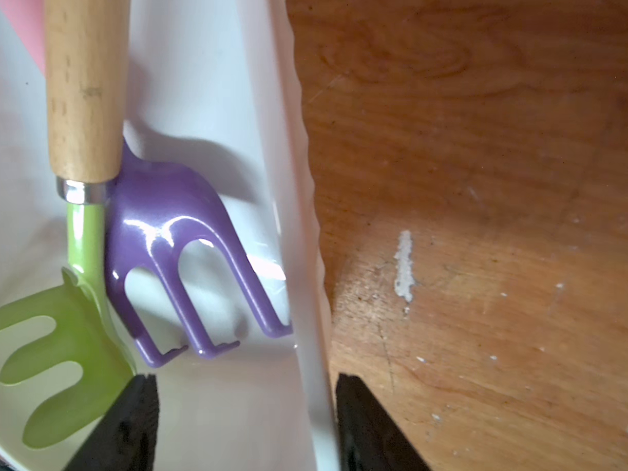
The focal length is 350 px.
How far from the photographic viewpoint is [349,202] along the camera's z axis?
13.6cm

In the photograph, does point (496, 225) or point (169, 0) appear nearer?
point (169, 0)

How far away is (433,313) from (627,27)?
0.099m

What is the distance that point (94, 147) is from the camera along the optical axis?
0.321 ft

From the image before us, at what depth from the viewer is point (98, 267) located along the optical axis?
0.406ft

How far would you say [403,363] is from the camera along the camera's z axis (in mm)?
159

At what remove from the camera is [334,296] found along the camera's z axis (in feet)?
0.503

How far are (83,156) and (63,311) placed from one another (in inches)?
2.65

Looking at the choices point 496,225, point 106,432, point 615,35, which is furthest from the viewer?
point 496,225

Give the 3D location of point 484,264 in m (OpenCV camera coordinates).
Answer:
(0.059, 0.009, 0.137)

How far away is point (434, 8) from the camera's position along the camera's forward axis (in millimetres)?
108

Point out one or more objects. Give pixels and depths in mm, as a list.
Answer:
- rake (82, 60): 85 mm

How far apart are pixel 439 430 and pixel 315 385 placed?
0.357 ft

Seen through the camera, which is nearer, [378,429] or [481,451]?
[378,429]

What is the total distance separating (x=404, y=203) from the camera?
13.3cm

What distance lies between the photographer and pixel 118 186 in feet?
0.382

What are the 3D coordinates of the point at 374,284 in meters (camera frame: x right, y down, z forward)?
(0.022, 0.018, 0.148)

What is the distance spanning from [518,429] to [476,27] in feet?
0.467
